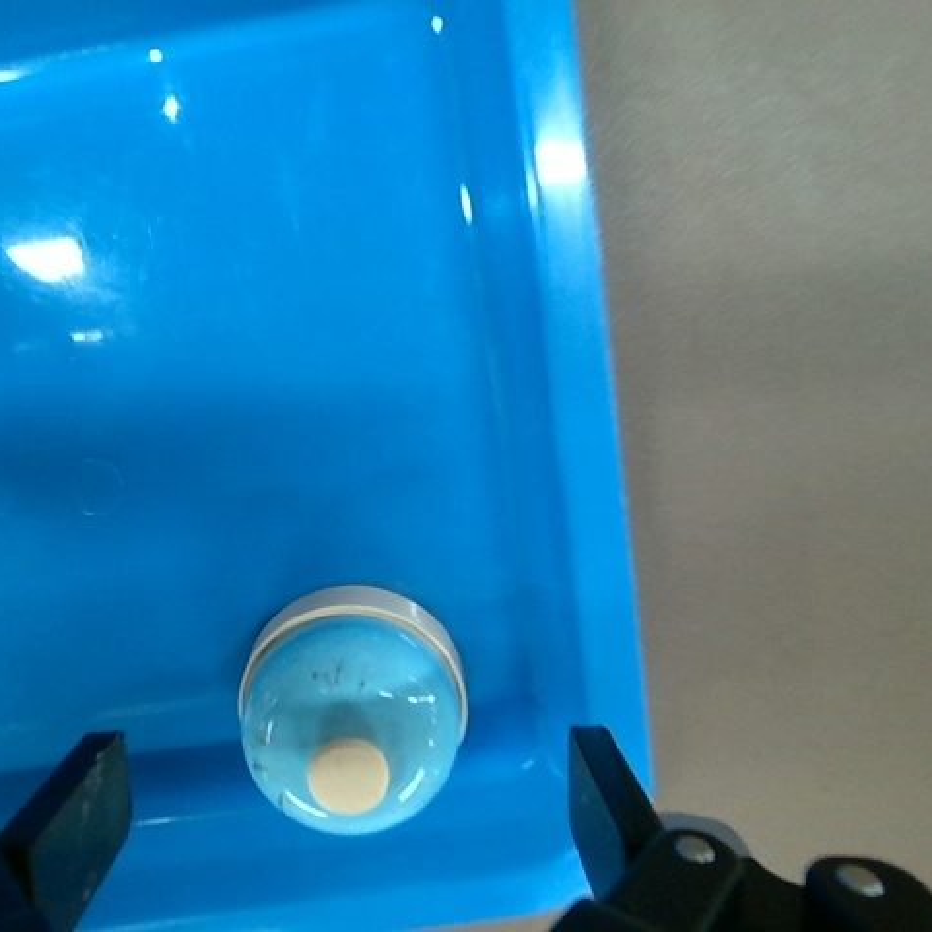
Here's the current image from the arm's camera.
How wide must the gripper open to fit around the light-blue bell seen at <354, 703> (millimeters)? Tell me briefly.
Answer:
Probably around 60 mm.
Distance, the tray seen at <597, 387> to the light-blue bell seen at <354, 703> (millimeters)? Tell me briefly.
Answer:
Looks like 95 mm.
